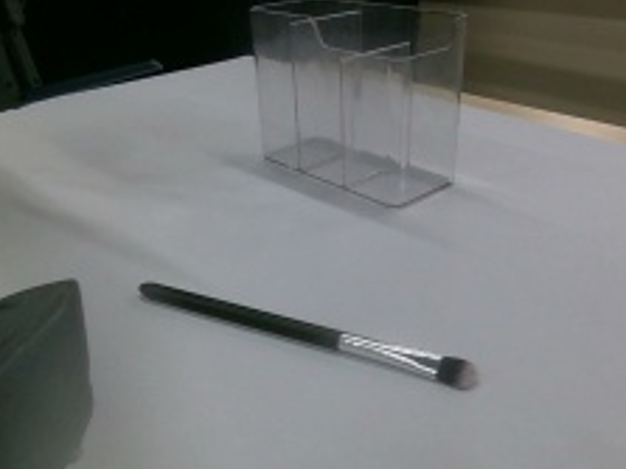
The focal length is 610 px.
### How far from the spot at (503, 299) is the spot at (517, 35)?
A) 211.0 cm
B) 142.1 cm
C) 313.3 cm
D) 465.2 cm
B

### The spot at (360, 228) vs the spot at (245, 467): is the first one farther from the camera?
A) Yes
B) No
A

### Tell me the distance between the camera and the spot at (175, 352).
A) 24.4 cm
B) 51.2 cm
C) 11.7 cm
A

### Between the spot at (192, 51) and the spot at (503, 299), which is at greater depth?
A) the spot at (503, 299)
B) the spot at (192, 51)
B

